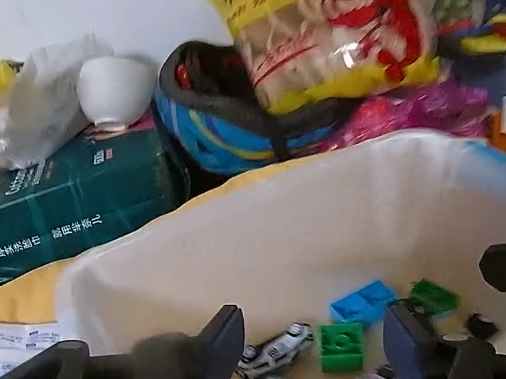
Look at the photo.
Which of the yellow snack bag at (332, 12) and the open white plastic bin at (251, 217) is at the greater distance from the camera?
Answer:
the yellow snack bag
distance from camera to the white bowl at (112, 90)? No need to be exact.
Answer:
451 mm
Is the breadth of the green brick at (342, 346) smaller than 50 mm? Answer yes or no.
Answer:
yes
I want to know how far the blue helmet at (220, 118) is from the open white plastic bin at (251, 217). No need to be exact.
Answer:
194 mm
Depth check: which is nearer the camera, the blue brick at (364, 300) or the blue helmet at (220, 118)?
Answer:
the blue brick
